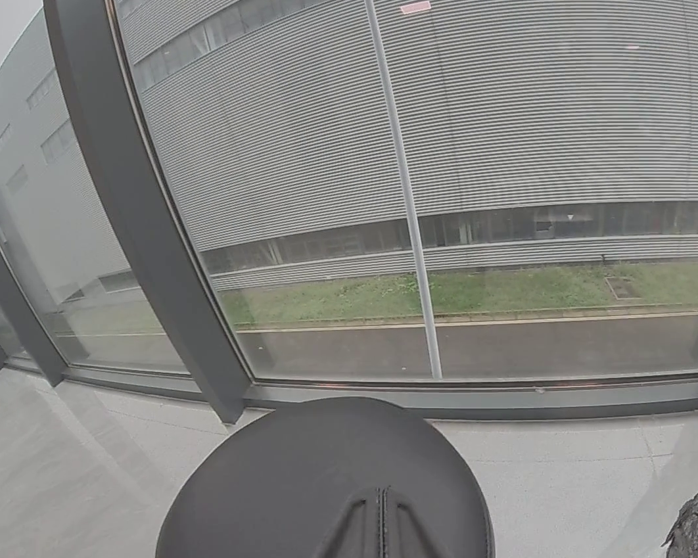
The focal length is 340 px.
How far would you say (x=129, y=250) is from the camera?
2.557 feet

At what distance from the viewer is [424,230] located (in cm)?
70.7

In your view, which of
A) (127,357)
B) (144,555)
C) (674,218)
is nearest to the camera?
(674,218)

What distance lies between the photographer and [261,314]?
0.962 m

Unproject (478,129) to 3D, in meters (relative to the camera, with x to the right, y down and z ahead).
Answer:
(0.235, -0.283, 0.583)

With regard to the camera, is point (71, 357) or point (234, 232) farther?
point (71, 357)

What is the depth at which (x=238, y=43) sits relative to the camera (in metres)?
0.639

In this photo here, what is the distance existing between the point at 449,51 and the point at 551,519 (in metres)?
0.916

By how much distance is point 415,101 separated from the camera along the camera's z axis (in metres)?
0.599

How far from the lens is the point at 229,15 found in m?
0.616

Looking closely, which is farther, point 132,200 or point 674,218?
point 132,200

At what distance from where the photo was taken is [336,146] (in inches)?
26.92

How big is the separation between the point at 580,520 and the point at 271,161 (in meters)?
0.998

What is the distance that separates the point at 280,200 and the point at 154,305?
1.449 ft

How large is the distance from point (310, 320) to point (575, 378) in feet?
2.357

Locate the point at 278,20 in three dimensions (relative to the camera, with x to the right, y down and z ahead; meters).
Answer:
(-0.149, -0.523, 0.597)

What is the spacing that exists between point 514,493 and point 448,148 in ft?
2.370

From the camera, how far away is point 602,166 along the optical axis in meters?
0.527

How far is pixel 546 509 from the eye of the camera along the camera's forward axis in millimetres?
525

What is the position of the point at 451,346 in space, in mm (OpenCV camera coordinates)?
(256, 166, 814)

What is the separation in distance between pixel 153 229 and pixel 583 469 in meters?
1.175

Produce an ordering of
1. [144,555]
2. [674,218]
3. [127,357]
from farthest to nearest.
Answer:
[127,357]
[144,555]
[674,218]
